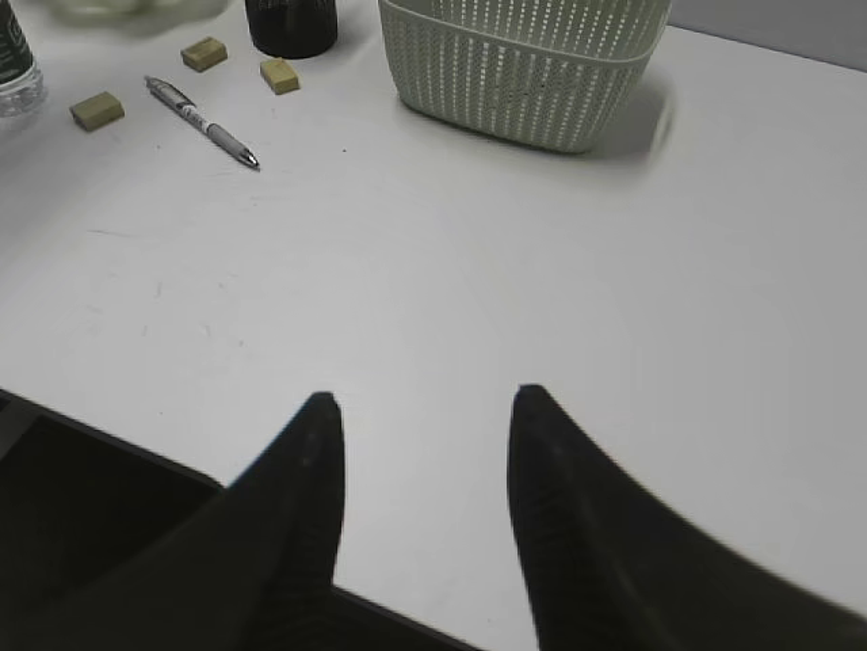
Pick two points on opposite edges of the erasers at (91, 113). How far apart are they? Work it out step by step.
Physical size: about 3.6 cm
Edge pixels: (74, 121), (119, 102)
Size in pixels = sqrt((119 - 74)^2 + (121 - 102)^2) = 49 px
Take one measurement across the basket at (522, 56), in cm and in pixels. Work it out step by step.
Physical size: about 18.8 cm
Edge pixels: (392, 77), (641, 77)
Size in pixels = 641 - 392 = 249 px
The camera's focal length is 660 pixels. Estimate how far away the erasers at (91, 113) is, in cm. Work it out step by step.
Depth = focal length * physical size / size in pixels = 660 * 3.6 / 49 = 48.5 cm
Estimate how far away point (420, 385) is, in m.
0.386
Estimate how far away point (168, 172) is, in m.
0.490
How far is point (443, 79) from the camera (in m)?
0.496
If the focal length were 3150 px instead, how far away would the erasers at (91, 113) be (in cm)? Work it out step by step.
Depth = focal length * physical size / size in pixels = 3150 * 3.6 / 49 = 231.4 cm
